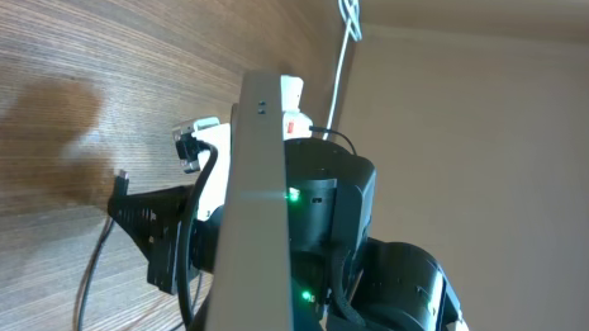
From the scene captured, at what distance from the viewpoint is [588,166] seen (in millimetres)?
867

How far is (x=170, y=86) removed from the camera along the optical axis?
0.406m

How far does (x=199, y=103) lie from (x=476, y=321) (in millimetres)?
799

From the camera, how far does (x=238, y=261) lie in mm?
75

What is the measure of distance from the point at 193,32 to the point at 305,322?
0.396 meters

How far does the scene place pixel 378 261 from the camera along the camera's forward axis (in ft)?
1.000

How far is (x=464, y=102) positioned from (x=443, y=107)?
0.141 ft

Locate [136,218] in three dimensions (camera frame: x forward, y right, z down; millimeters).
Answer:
(347, -137, 46)

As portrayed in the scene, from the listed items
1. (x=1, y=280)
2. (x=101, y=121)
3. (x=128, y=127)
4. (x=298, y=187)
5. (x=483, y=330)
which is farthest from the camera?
(x=483, y=330)

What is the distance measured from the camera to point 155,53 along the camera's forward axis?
375 millimetres

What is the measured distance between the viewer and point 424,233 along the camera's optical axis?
0.968m

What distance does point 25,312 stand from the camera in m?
0.308

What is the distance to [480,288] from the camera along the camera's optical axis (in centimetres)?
92.8

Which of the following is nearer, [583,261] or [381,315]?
[381,315]

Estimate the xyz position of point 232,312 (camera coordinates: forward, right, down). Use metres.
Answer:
(0.067, -0.010, 0.024)

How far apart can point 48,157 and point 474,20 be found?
840 millimetres

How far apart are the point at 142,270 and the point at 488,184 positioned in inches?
30.05

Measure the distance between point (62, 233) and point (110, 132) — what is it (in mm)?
93

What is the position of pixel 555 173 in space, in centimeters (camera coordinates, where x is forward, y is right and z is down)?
(88.4, 53.4, 1.5)

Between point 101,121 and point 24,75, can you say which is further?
point 101,121

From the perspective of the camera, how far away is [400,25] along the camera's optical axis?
3.154ft

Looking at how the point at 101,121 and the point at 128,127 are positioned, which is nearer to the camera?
the point at 101,121

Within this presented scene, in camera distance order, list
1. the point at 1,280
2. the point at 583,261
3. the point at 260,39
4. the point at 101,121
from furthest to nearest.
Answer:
the point at 583,261 → the point at 260,39 → the point at 101,121 → the point at 1,280
